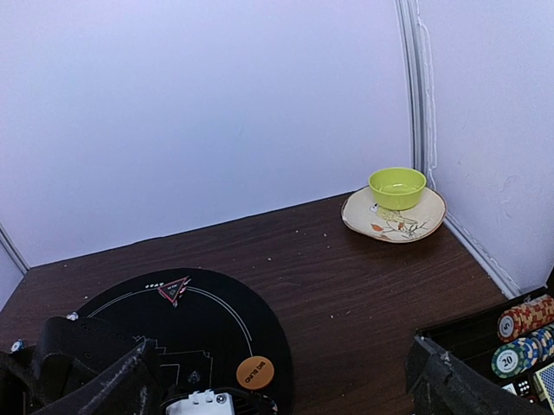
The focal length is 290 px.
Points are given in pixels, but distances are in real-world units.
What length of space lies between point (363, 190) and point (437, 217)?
0.566 feet

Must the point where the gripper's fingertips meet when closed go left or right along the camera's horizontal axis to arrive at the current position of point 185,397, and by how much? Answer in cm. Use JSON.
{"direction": "left", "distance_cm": 7.7}

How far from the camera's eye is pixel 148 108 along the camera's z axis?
534 millimetres

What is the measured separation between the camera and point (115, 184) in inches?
23.62

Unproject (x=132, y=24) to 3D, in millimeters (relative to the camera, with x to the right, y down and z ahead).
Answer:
(-289, -352, 446)

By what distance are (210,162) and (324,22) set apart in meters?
0.368

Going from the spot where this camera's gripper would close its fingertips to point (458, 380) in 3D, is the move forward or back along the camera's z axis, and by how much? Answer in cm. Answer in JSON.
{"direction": "back", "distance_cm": 3.1}

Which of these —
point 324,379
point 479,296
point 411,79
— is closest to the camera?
point 324,379

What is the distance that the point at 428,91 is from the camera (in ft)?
1.717

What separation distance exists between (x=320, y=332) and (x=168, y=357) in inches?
8.76

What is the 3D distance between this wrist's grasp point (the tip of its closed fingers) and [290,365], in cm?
27.6

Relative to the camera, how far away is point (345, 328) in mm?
361

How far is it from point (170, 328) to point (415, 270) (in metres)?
0.395

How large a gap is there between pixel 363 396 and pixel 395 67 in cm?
59.0

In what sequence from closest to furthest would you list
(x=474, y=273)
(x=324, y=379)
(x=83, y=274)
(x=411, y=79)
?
(x=324, y=379), (x=474, y=273), (x=411, y=79), (x=83, y=274)

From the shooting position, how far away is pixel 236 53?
1.656 ft

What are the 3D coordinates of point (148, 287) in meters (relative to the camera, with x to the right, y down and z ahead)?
(-0.255, 0.158, 0.510)

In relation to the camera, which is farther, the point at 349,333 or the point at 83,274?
the point at 83,274

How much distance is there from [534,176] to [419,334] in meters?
0.268

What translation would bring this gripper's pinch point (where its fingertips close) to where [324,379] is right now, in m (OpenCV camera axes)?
(0.049, 0.152, 0.211)

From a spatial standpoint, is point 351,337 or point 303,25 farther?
point 303,25

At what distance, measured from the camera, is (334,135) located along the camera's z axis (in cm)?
60.0

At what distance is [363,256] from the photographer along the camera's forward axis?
47.0cm

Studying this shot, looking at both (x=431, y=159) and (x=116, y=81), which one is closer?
(x=116, y=81)

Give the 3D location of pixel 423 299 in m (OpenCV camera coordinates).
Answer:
(0.199, 0.132, 0.364)

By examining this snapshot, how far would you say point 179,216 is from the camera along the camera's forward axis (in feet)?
2.139

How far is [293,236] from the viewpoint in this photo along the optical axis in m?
0.563
